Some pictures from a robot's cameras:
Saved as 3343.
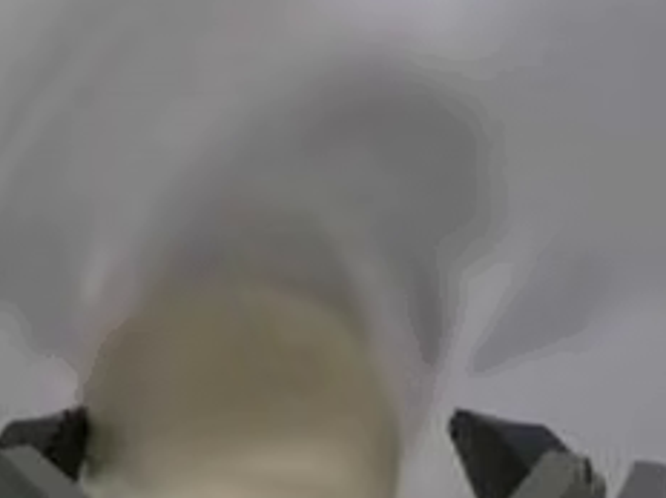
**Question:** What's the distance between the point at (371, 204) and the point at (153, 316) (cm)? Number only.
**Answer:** 6.5

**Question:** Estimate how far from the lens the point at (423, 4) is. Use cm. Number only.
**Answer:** 25.3

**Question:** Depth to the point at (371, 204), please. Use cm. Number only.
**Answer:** 25.5

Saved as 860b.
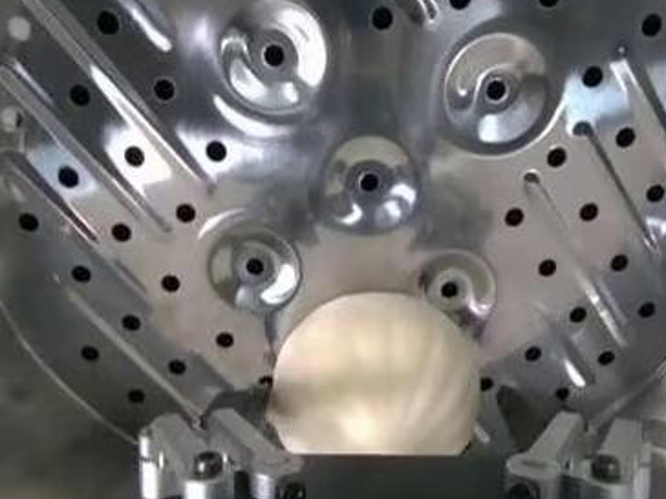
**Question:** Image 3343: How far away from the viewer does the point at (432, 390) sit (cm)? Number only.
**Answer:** 25.6

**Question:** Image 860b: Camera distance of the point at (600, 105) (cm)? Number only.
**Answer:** 19.7

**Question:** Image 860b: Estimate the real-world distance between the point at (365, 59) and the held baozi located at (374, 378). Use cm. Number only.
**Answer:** 11.5

